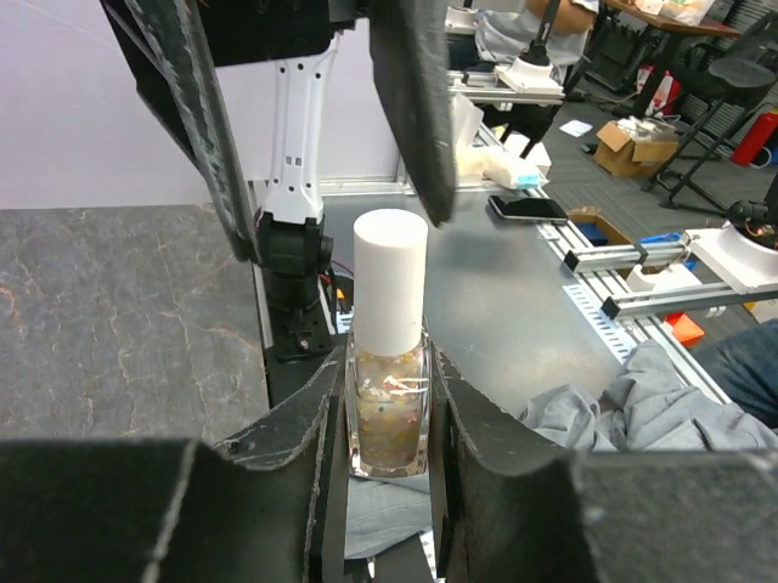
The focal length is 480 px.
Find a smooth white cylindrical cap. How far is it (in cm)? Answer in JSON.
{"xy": [390, 236], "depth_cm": 9.5}
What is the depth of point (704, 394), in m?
0.65
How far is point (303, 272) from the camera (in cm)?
55.4
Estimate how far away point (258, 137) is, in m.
0.79
